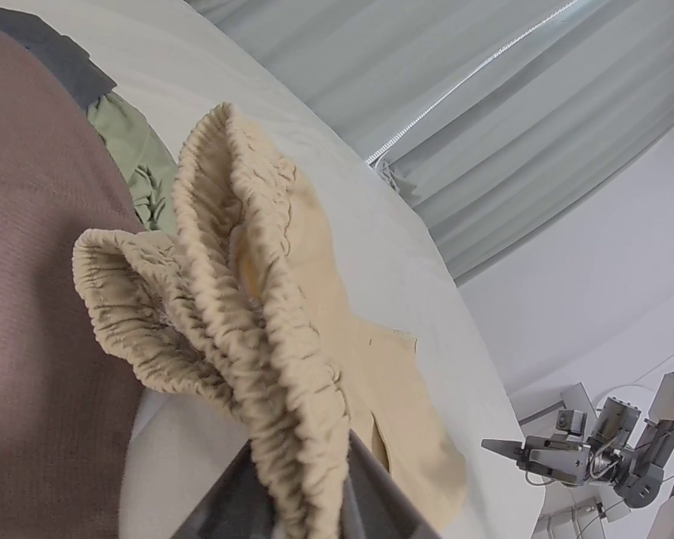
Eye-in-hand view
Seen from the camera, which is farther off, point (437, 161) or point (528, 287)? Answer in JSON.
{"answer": "point (528, 287)"}
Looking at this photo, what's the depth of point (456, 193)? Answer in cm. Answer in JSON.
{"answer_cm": 169}
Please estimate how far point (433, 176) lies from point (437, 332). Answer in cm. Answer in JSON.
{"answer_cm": 108}
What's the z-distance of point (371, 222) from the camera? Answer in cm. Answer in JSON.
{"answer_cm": 76}
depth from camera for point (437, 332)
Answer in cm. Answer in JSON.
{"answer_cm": 70}
